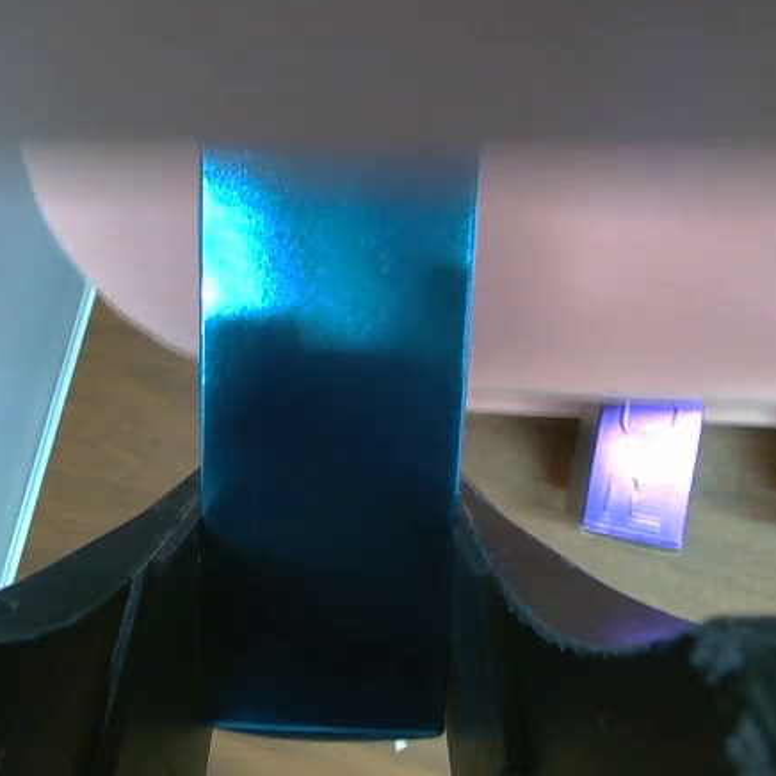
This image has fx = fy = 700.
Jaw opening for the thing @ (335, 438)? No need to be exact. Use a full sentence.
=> Side to side, the width of the thing @ (335, 438) is about 0.04 m.
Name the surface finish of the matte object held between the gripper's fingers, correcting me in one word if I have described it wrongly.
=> Shiny
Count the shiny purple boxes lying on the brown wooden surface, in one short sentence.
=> There is one shiny purple box.
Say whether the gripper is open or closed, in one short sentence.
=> The gripper is closed around an object.
